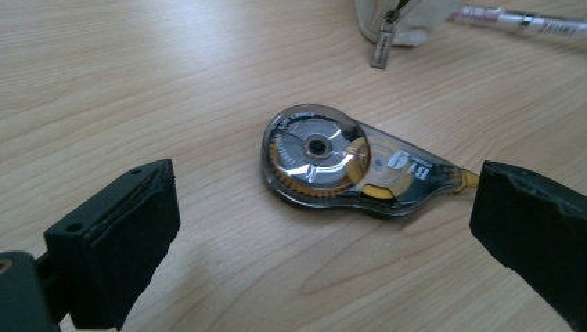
can see the correction tape:
Y
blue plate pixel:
not found
est. distance the surface at [234, 266] to the surface at [348, 266]:
0.04m
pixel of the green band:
green band not found
the surface at [439, 60] depth from viewpoint:
0.20m
